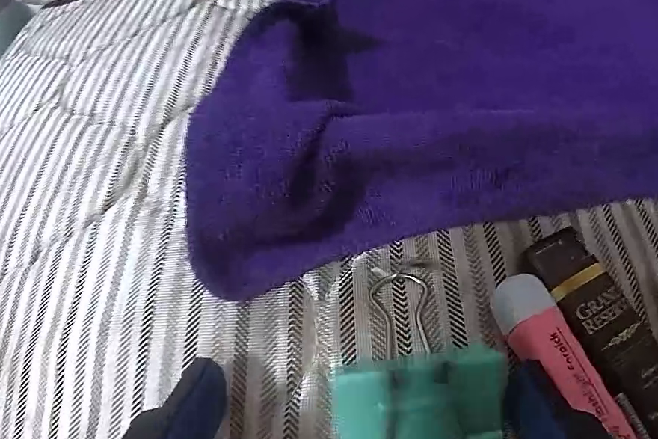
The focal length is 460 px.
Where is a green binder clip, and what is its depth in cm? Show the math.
Position in the image: (421, 408)
Endpoints: (332, 374), (501, 353)
Span in pixels = √((501 − 332)² + (374 − 353)²) = 170 px
Actual span ≈ 4.2 cm
Distance from the camera = focal length × actual span / span in pixels = 460 × 4.2 / 170 = 11.4 cm
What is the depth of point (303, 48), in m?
0.152
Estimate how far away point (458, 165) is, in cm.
12.9
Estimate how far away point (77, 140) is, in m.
0.181
